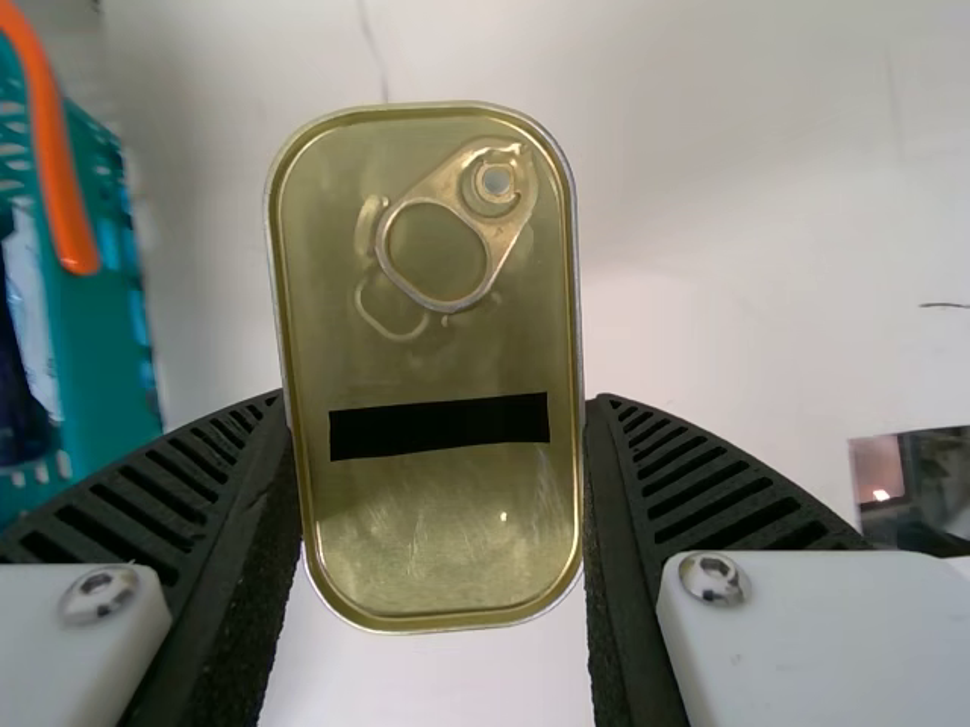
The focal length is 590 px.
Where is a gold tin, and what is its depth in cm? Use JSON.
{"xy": [438, 523], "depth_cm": 11.5}
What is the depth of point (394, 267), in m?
0.108
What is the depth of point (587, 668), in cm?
27.1
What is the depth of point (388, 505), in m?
0.114
